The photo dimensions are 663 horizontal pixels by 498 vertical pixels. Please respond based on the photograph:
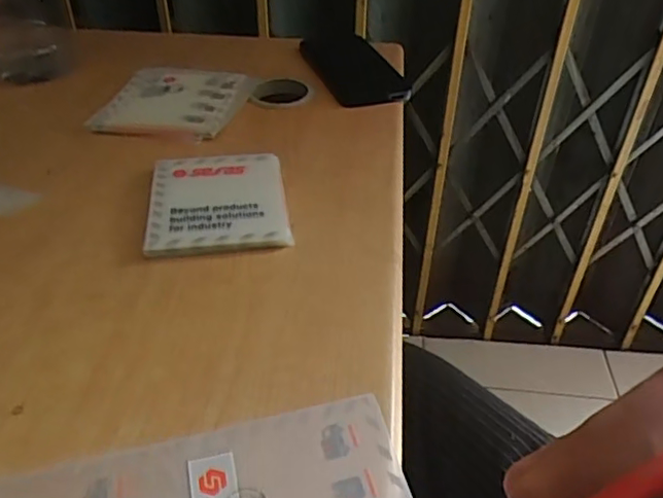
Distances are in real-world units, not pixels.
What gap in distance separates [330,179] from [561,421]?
944mm

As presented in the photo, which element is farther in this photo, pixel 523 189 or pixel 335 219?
pixel 523 189

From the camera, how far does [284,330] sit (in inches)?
13.66

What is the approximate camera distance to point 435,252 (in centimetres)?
122.5

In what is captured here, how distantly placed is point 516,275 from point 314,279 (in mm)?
976

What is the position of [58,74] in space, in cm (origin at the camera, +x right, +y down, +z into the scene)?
(-27.8, -17.8, 60.0)

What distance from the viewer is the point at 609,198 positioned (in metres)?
1.10

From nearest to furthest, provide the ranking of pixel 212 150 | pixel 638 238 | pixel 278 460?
1. pixel 278 460
2. pixel 212 150
3. pixel 638 238

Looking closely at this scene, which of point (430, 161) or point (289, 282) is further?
point (430, 161)

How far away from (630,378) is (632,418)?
116.5cm

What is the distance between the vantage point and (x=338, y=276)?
15.03 inches

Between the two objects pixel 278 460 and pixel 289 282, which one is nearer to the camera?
pixel 278 460

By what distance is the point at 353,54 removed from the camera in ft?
2.26

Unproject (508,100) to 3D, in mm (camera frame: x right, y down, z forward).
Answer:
(296, -250, 989)

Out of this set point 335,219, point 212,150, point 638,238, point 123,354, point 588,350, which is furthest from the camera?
point 588,350

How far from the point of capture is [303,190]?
0.45 metres

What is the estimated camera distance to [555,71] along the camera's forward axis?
0.96 metres

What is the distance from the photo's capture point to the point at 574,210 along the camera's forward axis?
3.707ft

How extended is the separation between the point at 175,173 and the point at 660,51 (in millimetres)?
831

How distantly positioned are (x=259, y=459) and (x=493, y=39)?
3.054 ft

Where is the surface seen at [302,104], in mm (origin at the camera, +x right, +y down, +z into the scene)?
(-28, -137, 560)

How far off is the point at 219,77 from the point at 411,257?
713 mm

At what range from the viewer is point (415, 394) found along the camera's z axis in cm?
57.8
